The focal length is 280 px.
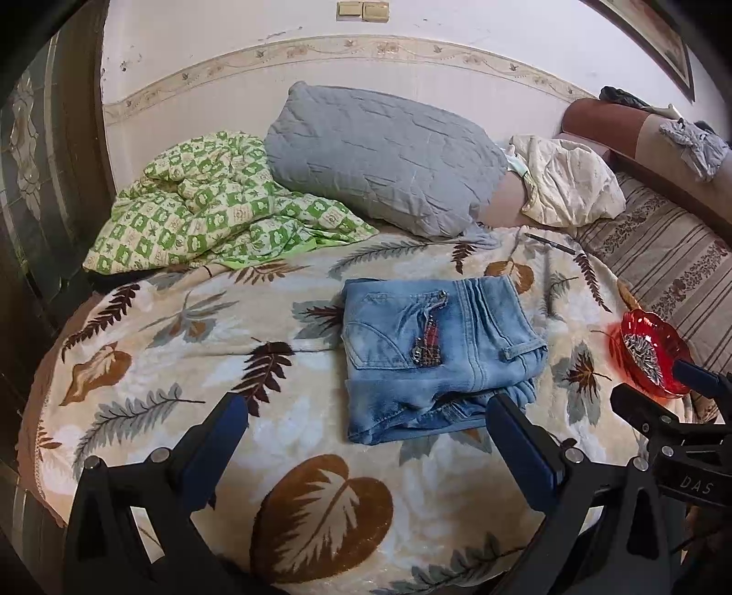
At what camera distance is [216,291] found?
44.0 cm

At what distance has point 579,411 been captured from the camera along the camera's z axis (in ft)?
0.857

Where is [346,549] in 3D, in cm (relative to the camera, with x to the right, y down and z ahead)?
(-1.6, 19.7, 17.6)

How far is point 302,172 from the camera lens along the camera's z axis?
0.560 meters

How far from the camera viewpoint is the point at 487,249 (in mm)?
564

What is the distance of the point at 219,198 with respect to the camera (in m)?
0.467

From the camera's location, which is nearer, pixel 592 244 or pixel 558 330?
pixel 558 330

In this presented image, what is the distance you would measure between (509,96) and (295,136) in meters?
0.790

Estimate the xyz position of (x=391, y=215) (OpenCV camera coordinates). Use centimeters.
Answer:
(5.8, -21.6, 57.9)

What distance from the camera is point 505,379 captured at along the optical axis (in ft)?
0.768

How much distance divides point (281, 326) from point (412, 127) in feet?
1.767

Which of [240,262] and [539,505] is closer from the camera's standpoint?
[539,505]

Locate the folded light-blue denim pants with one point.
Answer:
[438, 347]

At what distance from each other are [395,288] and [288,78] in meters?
0.841

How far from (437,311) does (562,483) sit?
0.272 meters

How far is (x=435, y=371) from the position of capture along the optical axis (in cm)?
24.9

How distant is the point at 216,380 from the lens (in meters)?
0.300

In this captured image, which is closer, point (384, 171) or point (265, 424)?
point (265, 424)
